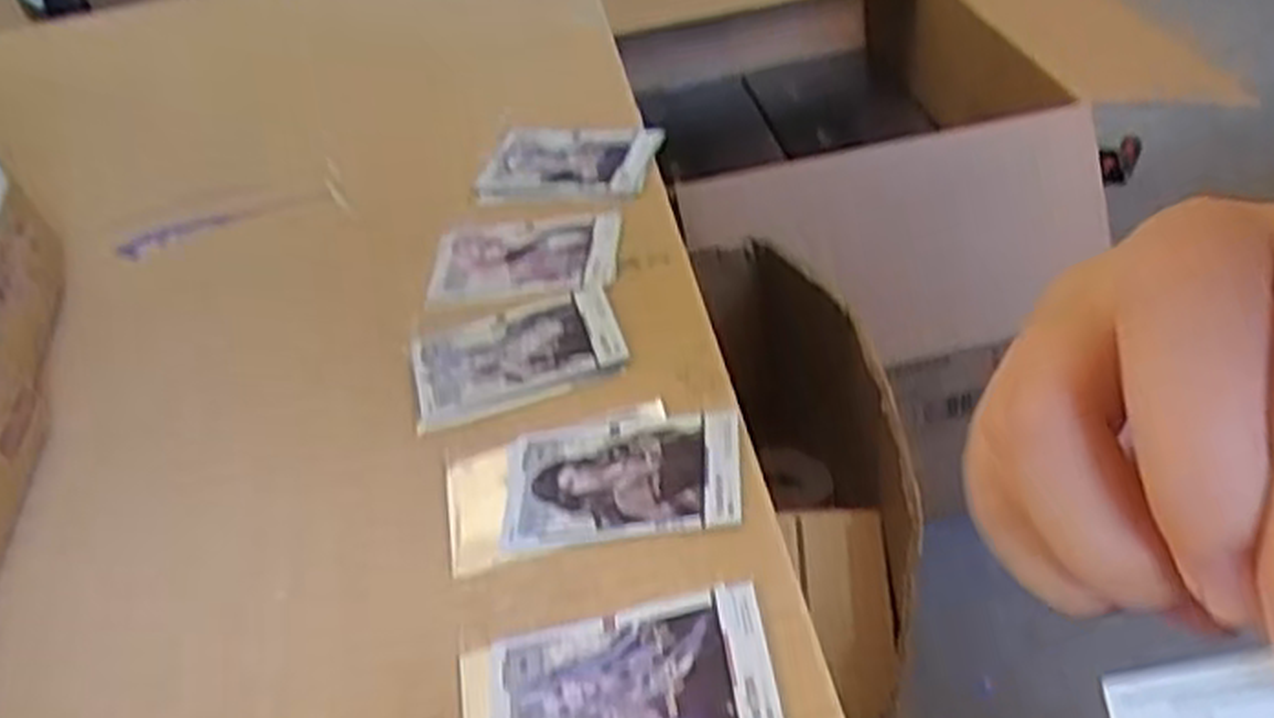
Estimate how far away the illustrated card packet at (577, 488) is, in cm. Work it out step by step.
Edges: (448, 511), (740, 454)
Real span: about 12.7 cm
Apparent span = sqrt((740 - 448)^2 + (511 - 454)^2) = 298 px
Focal length: about 1070 px
Distance = focal length * real span / apparent span = 1070 * 12.7 / 298 = 45.6 cm
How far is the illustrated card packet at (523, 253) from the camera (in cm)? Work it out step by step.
Edges: (431, 271), (618, 250)
Real span: about 10.3 cm
Apparent span = sqrt((618 - 431)^2 + (271 - 250)^2) = 188 px
Distance = focal length * real span / apparent span = 1070 * 10.3 / 188 = 58.6 cm
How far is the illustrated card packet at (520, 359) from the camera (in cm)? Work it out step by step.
Edges: (413, 387), (621, 328)
Real span: about 10.6 cm
Apparent span = sqrt((621 - 413)^2 + (387 - 328)^2) = 216 px
Distance = focal length * real span / apparent span = 1070 * 10.6 / 216 = 52.5 cm
